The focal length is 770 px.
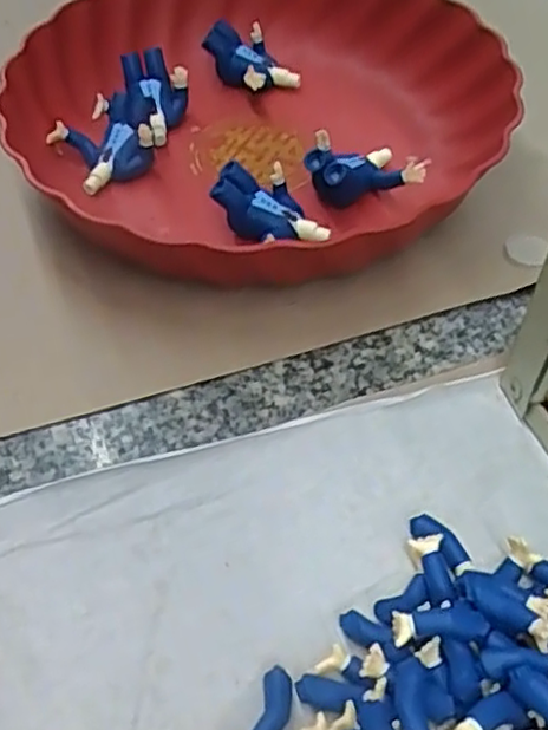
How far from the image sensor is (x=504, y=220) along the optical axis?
1.250 ft

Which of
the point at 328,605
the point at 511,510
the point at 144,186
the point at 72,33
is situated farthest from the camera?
the point at 72,33

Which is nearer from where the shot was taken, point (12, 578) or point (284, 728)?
point (284, 728)

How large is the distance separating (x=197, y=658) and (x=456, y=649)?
0.270 ft

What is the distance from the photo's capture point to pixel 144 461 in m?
0.29

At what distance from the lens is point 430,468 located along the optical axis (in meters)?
0.29

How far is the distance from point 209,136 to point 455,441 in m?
0.22

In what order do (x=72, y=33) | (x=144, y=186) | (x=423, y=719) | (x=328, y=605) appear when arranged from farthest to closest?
(x=72, y=33)
(x=144, y=186)
(x=328, y=605)
(x=423, y=719)

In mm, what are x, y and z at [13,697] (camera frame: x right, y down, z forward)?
(-83, 106, 242)

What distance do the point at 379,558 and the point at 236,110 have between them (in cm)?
27.1

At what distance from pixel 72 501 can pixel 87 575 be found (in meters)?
0.03

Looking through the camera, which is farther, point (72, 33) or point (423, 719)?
point (72, 33)

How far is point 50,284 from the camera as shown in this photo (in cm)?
35.3

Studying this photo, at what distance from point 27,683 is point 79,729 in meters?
0.02

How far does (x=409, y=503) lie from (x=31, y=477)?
0.14 m

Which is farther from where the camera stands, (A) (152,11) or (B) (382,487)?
(A) (152,11)

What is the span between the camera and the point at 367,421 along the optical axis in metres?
0.30

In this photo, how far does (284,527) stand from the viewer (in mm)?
278

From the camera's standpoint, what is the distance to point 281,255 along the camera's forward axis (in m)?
0.30

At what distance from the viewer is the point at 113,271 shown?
34.7 cm

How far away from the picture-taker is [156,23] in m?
0.46

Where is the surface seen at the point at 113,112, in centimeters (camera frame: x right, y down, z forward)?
(-8.3, -13.1, 39.7)

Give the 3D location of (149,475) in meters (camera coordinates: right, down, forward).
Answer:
(-0.046, 0.041, 0.285)
